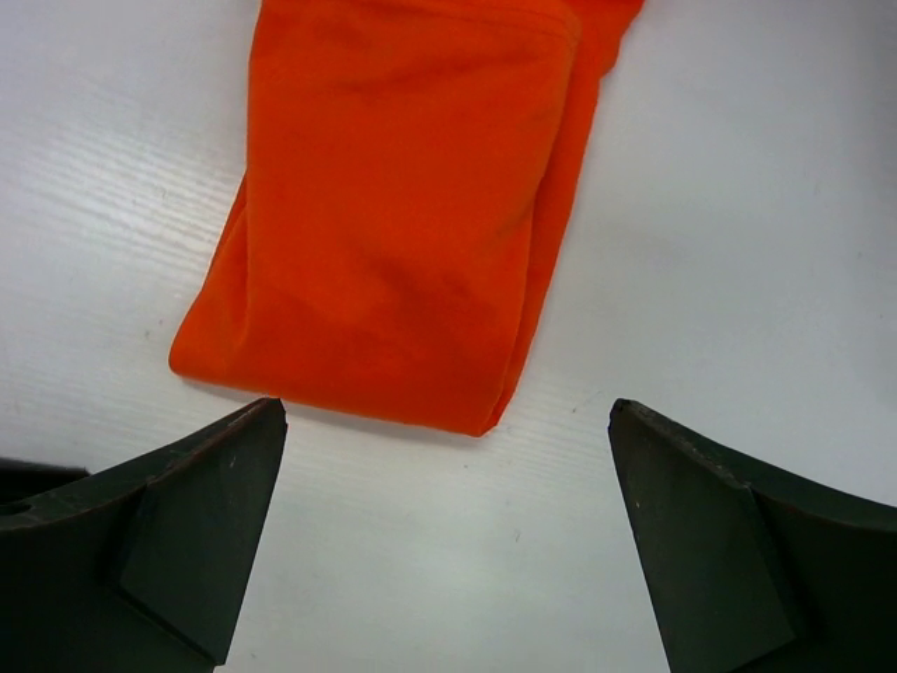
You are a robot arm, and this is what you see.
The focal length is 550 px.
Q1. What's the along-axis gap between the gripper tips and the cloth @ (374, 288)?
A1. Approx. 7 cm.

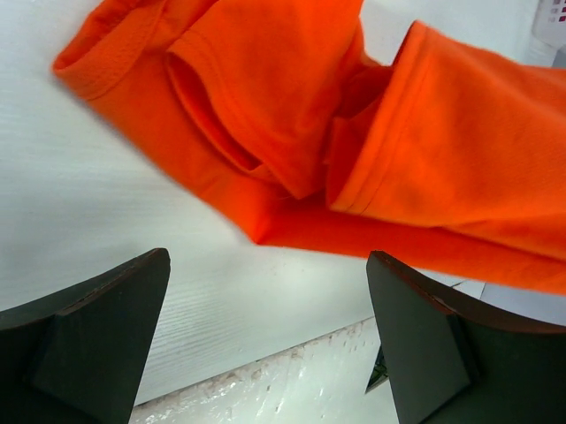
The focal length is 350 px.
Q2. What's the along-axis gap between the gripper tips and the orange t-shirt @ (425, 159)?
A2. Approx. 4 cm.

